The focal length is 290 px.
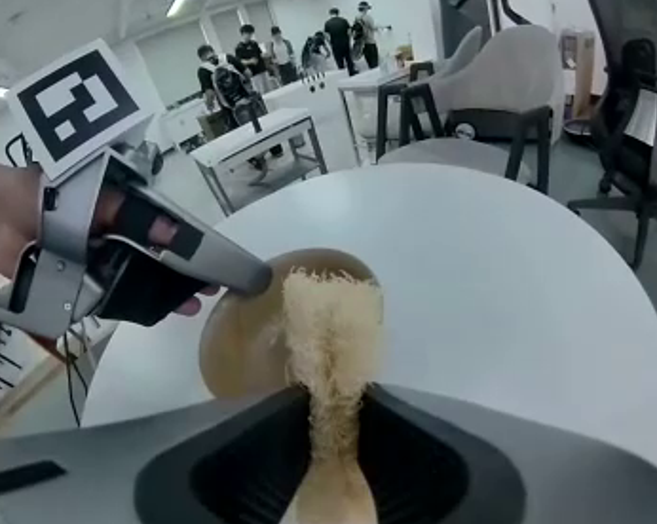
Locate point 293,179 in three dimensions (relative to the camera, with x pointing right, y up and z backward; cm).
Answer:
(-23.1, 53.6, -180.7)

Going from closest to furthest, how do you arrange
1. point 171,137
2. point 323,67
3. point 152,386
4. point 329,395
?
point 329,395, point 152,386, point 323,67, point 171,137

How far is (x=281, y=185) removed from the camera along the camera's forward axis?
1.80 meters

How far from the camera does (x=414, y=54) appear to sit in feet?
6.64

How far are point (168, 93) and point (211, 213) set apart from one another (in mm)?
3934

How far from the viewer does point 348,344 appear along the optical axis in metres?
0.10

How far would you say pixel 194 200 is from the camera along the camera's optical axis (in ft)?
10.02

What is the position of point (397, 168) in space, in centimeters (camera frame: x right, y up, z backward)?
(9.2, 12.5, -36.1)

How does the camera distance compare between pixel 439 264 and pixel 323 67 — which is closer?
pixel 439 264

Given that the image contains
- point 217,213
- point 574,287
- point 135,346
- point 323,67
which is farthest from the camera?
point 323,67

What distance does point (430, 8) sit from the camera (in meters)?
1.66

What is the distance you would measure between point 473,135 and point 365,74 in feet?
3.33

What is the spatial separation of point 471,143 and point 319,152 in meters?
1.11

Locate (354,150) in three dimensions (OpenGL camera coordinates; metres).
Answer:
(0.236, 1.039, -2.546)

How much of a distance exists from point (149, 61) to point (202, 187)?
3.42 m

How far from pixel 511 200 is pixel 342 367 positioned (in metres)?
0.25

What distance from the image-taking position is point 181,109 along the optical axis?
15.950 ft

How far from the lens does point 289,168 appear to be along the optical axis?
1943 mm

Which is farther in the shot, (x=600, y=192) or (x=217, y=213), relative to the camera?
(x=217, y=213)

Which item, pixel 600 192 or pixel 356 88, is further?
pixel 356 88

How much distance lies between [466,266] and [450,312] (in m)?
0.05

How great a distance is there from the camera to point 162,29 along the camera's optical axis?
3865mm

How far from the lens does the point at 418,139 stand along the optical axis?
1010 millimetres
